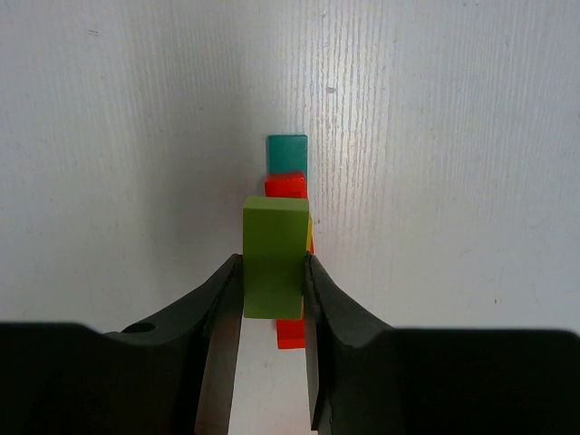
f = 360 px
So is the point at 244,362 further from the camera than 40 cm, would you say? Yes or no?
No
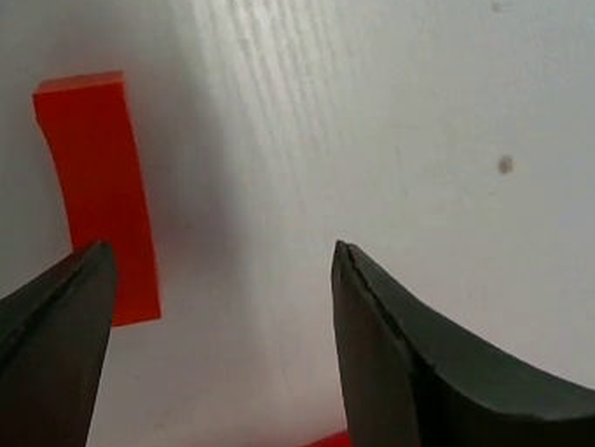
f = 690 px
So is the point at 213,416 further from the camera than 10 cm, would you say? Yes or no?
Yes
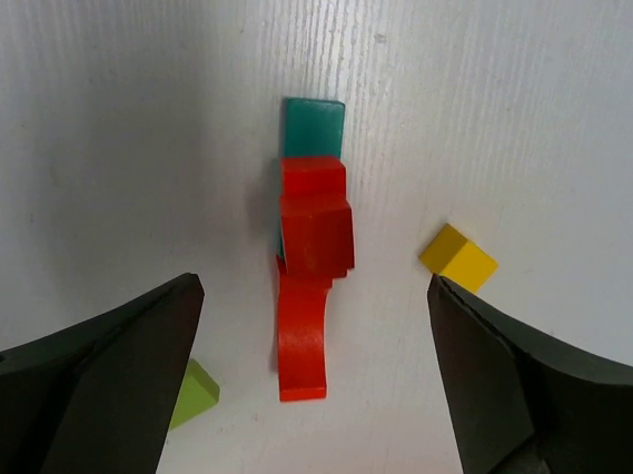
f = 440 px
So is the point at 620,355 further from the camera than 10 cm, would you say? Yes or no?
Yes
